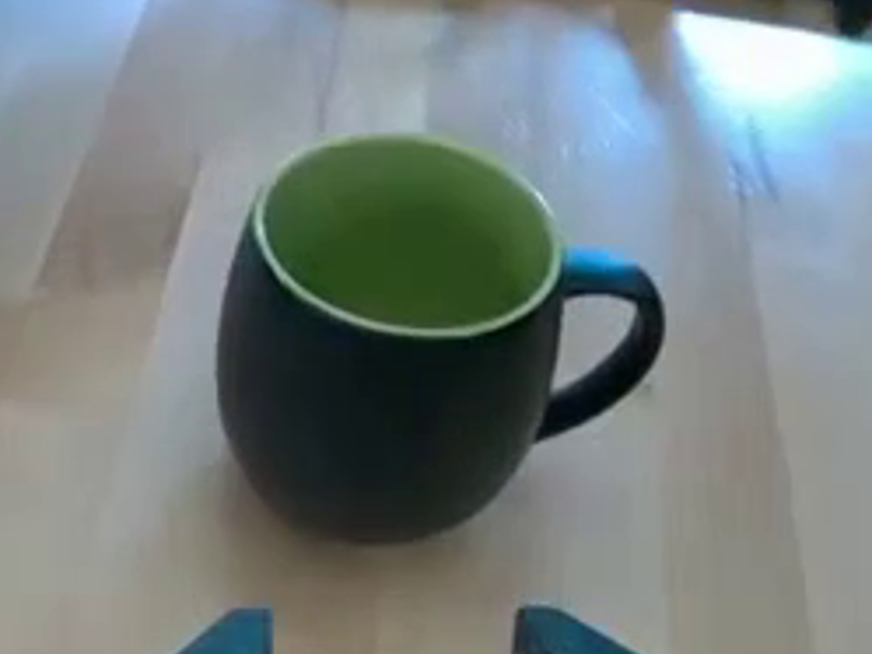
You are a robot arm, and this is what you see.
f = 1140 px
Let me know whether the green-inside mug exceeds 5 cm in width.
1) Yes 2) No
1

